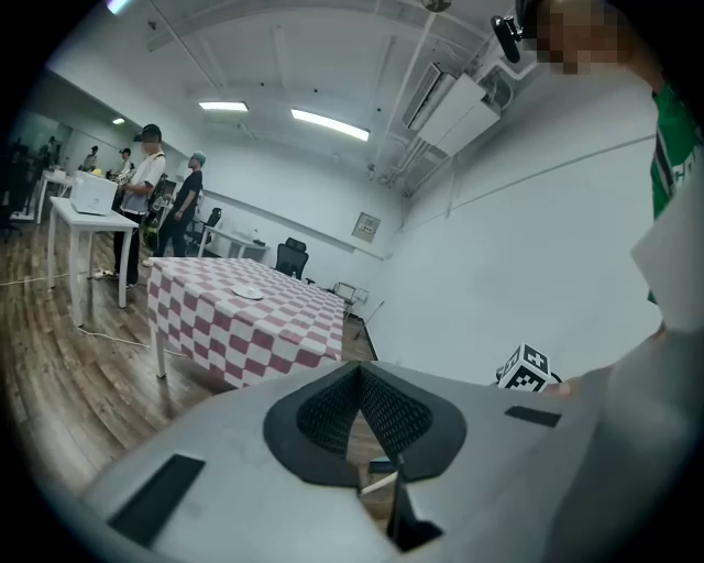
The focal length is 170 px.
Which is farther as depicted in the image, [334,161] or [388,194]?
[388,194]

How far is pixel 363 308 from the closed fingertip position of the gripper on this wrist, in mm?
3548

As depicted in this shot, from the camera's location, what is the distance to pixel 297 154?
3049 millimetres

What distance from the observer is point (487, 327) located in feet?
2.713

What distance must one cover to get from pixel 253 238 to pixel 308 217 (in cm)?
117.6

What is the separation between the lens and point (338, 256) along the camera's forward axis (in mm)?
3457

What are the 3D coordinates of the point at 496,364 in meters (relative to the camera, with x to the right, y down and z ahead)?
(0.735, 0.437, 0.667)

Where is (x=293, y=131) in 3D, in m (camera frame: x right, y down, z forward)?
(-1.261, -3.006, 2.548)

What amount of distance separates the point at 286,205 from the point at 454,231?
3175 millimetres

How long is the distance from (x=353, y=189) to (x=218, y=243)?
330.8cm

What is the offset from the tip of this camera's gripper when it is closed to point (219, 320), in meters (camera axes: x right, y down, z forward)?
(-0.522, 0.095, 0.406)

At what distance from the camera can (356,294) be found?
11.573 feet

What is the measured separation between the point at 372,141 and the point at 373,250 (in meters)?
2.092

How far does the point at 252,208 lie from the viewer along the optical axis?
10.311ft

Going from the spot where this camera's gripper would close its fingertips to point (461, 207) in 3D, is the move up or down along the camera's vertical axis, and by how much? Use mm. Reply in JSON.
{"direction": "up", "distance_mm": 846}

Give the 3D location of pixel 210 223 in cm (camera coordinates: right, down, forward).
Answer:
(-315.1, -124.9, 283.2)

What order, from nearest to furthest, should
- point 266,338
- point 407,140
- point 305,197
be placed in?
point 266,338 → point 407,140 → point 305,197

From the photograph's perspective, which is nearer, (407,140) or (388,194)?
(407,140)

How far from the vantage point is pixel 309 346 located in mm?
550

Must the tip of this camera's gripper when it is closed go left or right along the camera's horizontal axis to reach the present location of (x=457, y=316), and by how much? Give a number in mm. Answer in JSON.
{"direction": "right", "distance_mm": 739}

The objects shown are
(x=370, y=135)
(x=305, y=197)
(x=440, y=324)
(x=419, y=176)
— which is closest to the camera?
(x=440, y=324)

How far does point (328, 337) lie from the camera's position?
2.245 feet

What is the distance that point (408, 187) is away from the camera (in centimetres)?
311.4

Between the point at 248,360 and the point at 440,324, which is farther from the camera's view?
the point at 440,324

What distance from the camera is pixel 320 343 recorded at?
0.603 metres

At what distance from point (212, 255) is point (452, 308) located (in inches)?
177.83

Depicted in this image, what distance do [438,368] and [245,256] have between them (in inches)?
153.30
